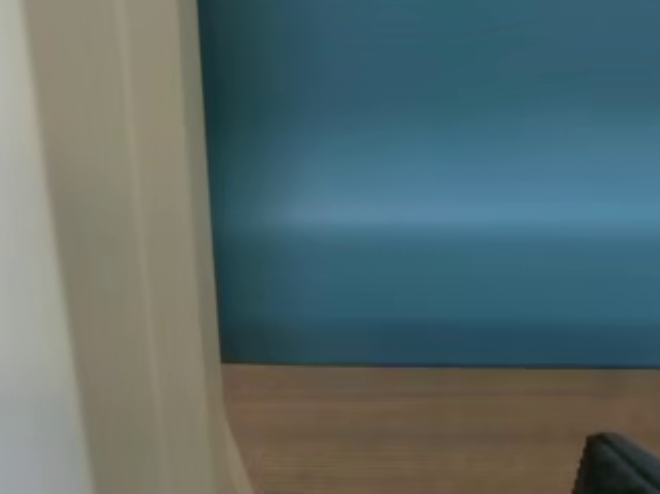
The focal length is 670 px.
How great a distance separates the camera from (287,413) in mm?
368

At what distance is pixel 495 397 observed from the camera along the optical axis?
369 mm

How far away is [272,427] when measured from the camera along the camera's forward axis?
36.0cm

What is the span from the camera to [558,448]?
0.336 metres

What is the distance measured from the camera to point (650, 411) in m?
0.353

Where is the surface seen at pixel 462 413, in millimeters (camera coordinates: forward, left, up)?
(360, -71, -89)

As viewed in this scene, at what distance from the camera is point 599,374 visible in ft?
1.243

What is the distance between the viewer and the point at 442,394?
37.3cm

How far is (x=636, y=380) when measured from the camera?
1.221 feet

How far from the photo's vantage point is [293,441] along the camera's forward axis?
35.1 centimetres
